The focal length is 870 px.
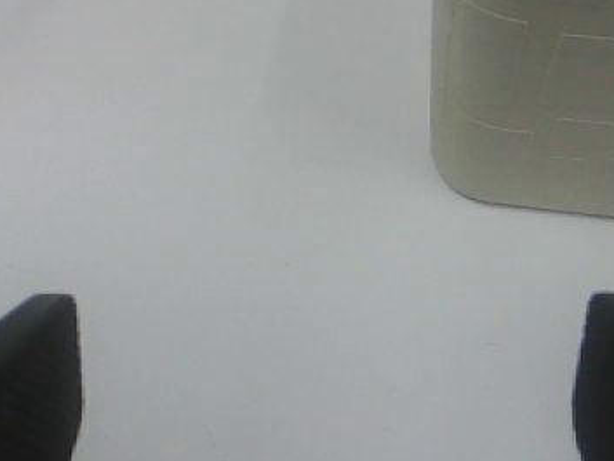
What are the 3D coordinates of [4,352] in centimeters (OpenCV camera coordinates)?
(-3.3, 1.3, 10.0)

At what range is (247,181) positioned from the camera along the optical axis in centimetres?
44.1

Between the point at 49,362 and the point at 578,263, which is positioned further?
the point at 578,263

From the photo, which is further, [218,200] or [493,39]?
[218,200]

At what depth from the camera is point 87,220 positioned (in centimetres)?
43.2

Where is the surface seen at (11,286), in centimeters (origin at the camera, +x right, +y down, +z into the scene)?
(-13.7, 2.5, 41.4)

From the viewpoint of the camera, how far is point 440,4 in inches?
13.51

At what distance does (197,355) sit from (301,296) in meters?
0.05

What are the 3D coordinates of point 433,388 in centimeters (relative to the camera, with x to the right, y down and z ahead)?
(5.4, 6.7, 37.9)

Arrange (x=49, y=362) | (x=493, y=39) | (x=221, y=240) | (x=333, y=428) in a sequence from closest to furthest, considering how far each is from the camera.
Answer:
1. (x=49, y=362)
2. (x=493, y=39)
3. (x=333, y=428)
4. (x=221, y=240)

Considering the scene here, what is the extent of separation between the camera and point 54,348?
11.1 cm

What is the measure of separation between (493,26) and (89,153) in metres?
0.23

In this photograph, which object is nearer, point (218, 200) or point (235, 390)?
point (235, 390)

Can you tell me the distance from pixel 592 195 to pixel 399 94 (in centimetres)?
12.1

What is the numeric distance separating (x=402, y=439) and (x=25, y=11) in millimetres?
332

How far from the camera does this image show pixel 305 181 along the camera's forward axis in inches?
17.32

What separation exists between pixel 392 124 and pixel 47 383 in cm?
36.5

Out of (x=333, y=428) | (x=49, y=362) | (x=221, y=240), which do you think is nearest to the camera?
(x=49, y=362)

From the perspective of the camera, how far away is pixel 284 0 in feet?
1.68

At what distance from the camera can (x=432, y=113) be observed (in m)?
0.41

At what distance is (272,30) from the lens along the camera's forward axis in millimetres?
499

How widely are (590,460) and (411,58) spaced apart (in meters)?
0.39

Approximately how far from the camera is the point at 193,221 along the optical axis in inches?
16.90
